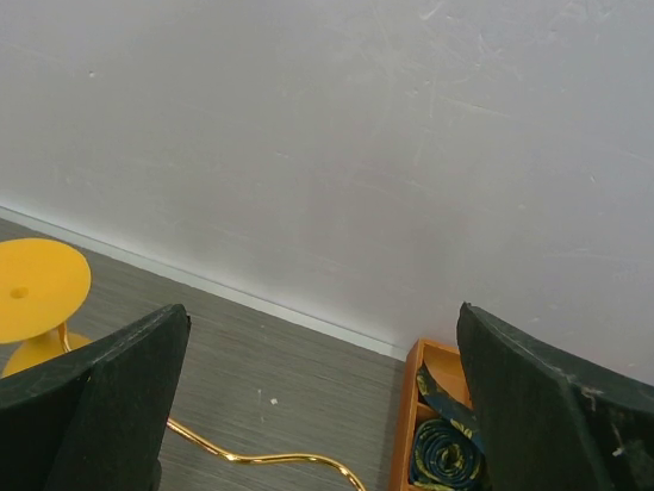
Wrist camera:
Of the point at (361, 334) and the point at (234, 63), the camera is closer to the point at (234, 63).
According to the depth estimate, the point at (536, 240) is 44.2 centimeters from the camera.
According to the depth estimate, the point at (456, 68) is 35.7 centimeters from the camera.
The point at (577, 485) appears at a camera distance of 7.7 centimeters.
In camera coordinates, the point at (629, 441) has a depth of 6.4 centimeters.
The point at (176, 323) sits 13.9 centimeters from the camera.
